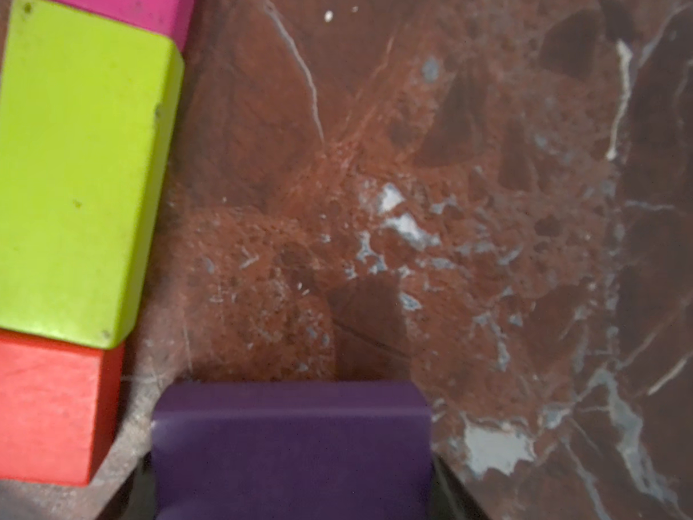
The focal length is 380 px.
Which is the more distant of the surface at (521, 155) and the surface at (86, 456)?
The surface at (521, 155).
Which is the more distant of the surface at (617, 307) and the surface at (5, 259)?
The surface at (617, 307).
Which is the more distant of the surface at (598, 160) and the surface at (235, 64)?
The surface at (598, 160).
